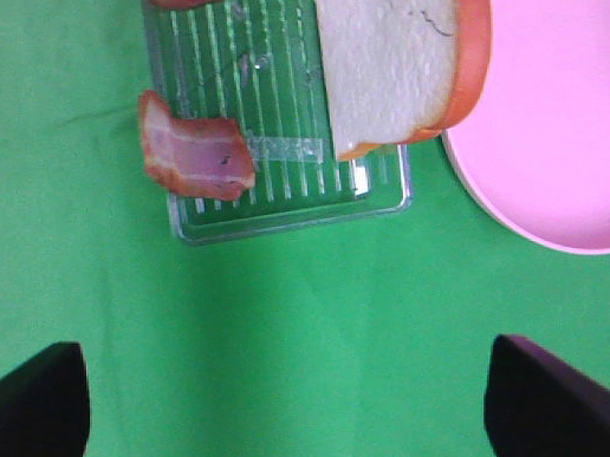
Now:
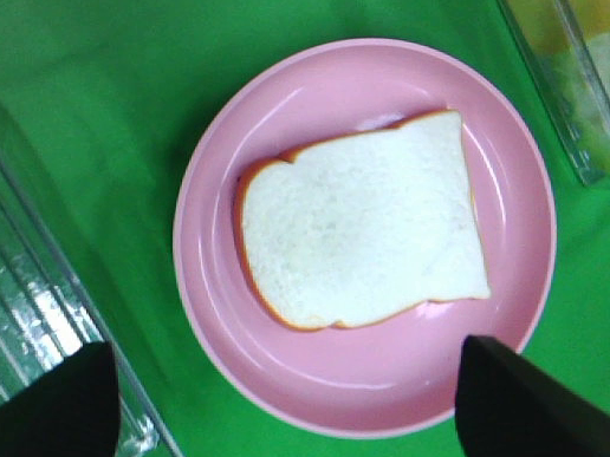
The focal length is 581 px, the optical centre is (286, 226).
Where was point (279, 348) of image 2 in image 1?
[481, 155]
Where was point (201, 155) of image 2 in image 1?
out of view
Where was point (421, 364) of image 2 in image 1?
[582, 215]
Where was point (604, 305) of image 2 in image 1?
out of view
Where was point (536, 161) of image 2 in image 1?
out of view
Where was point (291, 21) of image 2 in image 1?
out of view
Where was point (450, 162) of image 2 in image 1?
out of view
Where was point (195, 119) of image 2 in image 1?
out of view
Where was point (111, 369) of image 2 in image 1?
on the gripper
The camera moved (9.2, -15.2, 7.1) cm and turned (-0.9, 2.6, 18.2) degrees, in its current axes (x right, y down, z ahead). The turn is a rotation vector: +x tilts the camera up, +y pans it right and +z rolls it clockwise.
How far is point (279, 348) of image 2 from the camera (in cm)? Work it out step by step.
In image 1: (481, 155)
Lens distortion: small
With the camera's turn undone = (481, 155) rotated by (0.9, -2.6, -18.2) degrees = (420, 94)
Disparity in y = 94 − 348 = -254 px
Pixels from centre = 94 − 226 = -132 px
Depth = (focal length × move down − pixels from centre × move ahead) ÷ disparity = (581 × (-15.2) − (-132) × 7.1) ÷ (-254) = (-8831.2 − (-937.2)) ÷ (-254) = -7894 ÷ (-254) = 31.1 cm
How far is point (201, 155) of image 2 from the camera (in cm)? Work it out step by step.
In image 1: out of view, so can't triangulate
Estimated depth ≈ 27.6 cm
